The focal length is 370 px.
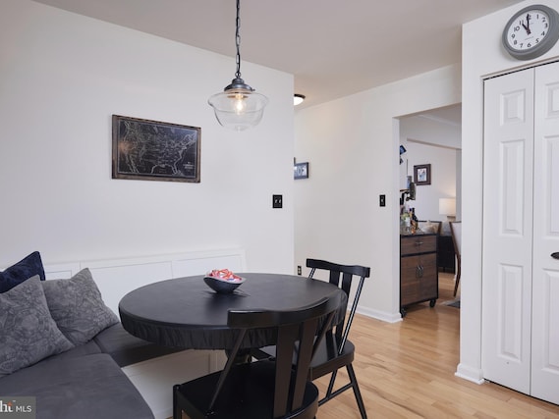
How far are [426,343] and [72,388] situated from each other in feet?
8.99

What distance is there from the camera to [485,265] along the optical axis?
244 cm

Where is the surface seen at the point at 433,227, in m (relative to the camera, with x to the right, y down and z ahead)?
(2.81, 0.32, 6.63)

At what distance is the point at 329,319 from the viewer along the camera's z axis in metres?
1.40

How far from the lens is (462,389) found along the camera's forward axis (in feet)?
7.68

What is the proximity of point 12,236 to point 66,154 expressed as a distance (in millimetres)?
577

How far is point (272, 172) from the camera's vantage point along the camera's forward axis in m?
3.34

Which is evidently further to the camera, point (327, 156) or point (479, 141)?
point (327, 156)

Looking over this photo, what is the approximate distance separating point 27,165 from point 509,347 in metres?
3.18

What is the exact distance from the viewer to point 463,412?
2.06 m

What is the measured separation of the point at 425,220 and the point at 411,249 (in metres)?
4.38

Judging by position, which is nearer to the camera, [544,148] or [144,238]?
[544,148]

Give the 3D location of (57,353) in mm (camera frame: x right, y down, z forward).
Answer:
(-1007, 655, 1665)

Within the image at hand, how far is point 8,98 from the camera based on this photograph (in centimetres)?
214

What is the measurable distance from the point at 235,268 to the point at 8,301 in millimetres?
1596

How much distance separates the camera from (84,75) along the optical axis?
2390 millimetres

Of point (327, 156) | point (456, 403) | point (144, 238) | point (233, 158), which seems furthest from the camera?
point (327, 156)

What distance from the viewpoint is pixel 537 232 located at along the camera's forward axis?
219 cm

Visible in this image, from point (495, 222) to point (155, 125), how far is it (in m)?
2.43

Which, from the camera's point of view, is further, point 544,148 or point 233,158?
point 233,158

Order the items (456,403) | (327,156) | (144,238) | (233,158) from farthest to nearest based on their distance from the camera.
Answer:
(327,156) → (233,158) → (144,238) → (456,403)

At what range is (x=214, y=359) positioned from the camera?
2.17m

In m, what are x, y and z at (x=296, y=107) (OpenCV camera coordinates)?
(0.22, -1.33, 4.76)
